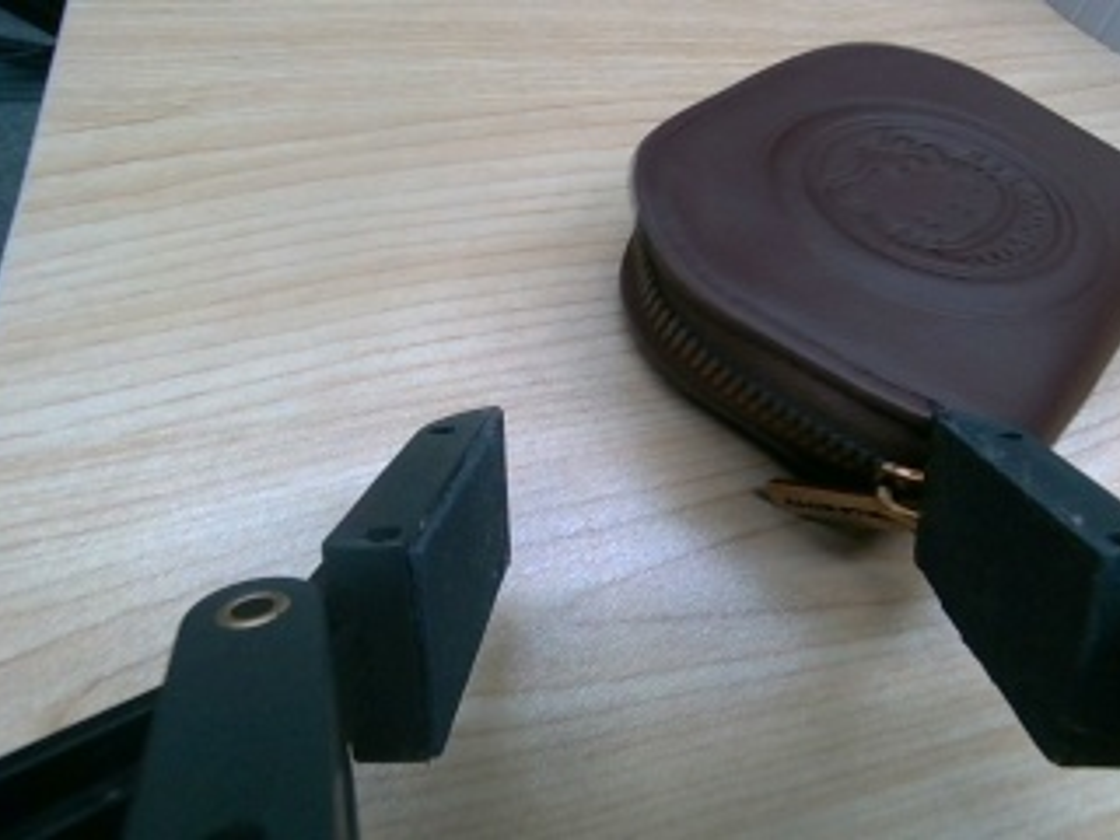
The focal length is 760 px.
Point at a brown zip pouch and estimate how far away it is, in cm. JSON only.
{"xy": [904, 253], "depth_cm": 12.5}
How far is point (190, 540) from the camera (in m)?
0.116
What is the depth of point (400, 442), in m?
0.130
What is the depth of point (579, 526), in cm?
12.6
